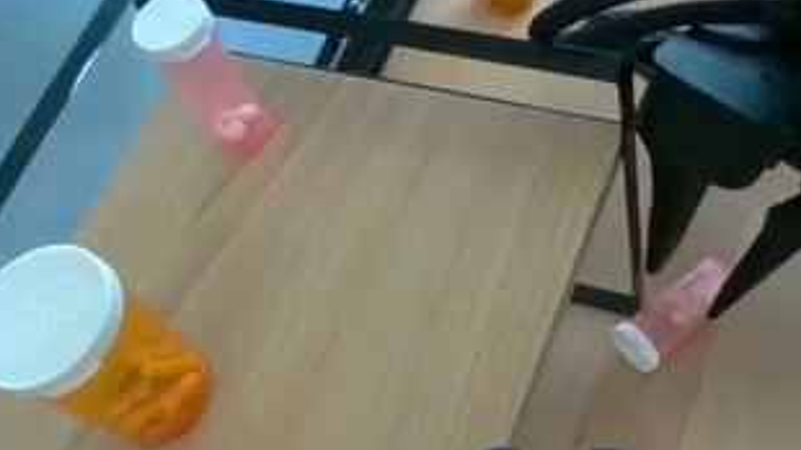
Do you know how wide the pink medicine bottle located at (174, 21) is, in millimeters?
about 24 millimeters
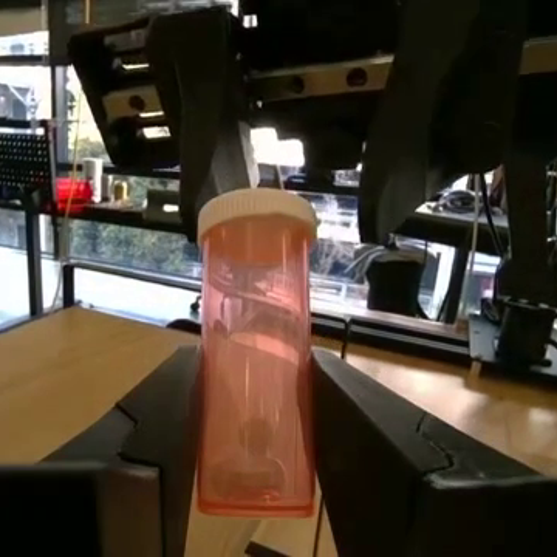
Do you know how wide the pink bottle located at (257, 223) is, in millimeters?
about 22 millimeters
